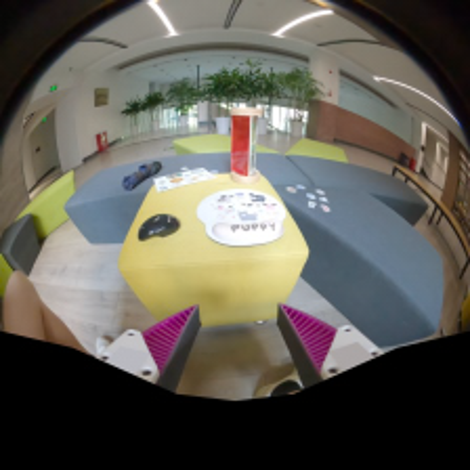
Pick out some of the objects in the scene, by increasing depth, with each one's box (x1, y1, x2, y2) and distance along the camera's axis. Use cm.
- black computer mouse: [138, 214, 180, 241], 37.6 cm
- white puppy puzzle board: [197, 189, 285, 245], 43.3 cm
- red cylindrical container: [231, 107, 262, 178], 46.6 cm
- green bench: [172, 134, 279, 155], 125.3 cm
- green bench: [285, 138, 348, 164], 132.1 cm
- green potted plant: [201, 67, 243, 134], 289.2 cm
- red fire extinguisher box: [97, 132, 109, 153], 354.3 cm
- green potted plant: [122, 97, 143, 134], 437.9 cm
- green potted plant: [143, 92, 166, 130], 442.3 cm
- green potted plant: [166, 78, 199, 126], 446.6 cm

